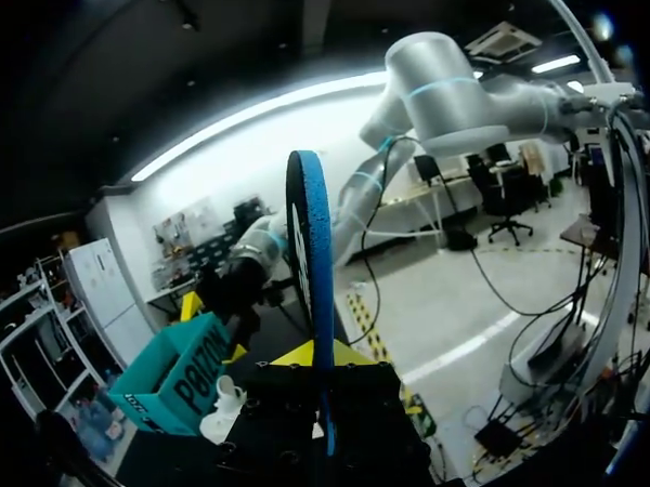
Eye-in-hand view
Question: Is the spot at 232,112 nearer than 500 centimetres to the camera or not?
Answer: Yes.

Question: By what amount is the spot at 485,333 deeper than the spot at 405,84? No need to be exact. Spell it out.
Answer: Ninety-two centimetres.

Question: Which is nearer to us in this shot, the spot at 352,120 or the spot at 408,358?
Answer: The spot at 408,358.

